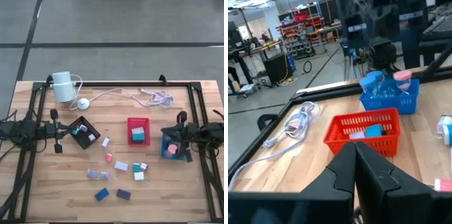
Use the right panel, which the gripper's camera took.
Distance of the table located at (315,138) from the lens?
0.530 m.
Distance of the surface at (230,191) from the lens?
0.415 m.
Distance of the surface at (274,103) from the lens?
3.399 m.
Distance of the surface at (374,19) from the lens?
0.420 m.
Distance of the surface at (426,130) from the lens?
0.446 m.
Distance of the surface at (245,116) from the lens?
3.215 m.
